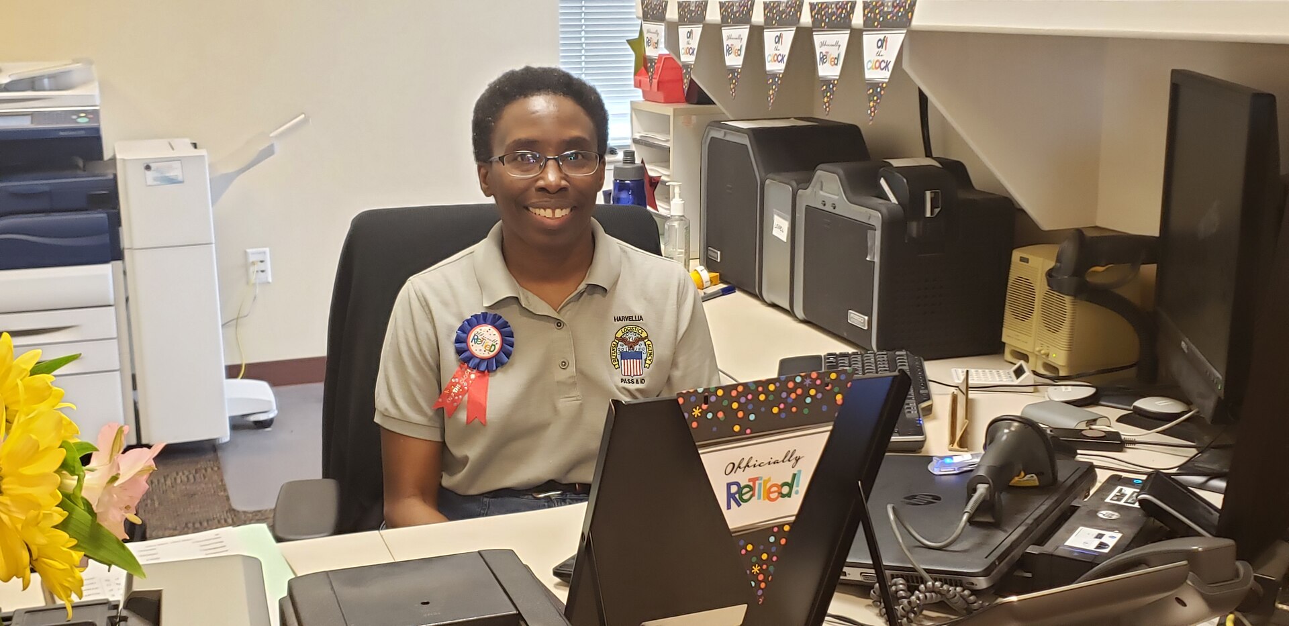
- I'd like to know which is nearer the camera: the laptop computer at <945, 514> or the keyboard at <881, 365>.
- The laptop computer.
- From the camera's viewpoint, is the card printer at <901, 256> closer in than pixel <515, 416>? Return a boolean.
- False
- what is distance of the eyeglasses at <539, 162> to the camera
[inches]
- 94.5 in.
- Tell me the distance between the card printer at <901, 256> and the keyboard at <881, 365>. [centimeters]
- 24.3 cm.
